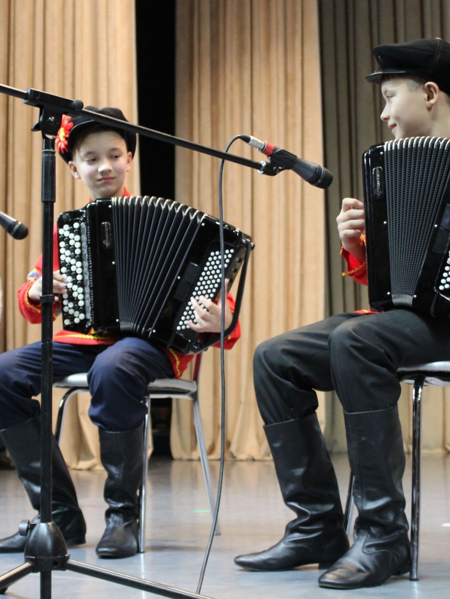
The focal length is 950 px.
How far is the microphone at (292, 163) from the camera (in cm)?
167.4
